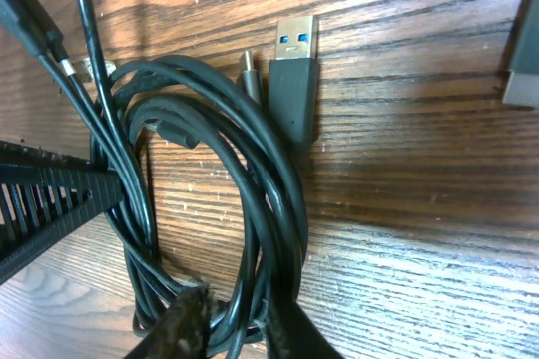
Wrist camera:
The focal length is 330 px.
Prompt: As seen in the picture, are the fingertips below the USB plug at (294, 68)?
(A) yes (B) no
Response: A

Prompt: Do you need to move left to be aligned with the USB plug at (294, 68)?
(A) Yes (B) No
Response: B

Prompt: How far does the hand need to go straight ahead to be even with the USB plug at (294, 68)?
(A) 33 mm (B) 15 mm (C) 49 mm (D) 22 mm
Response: A

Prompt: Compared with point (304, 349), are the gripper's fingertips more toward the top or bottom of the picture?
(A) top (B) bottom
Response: A

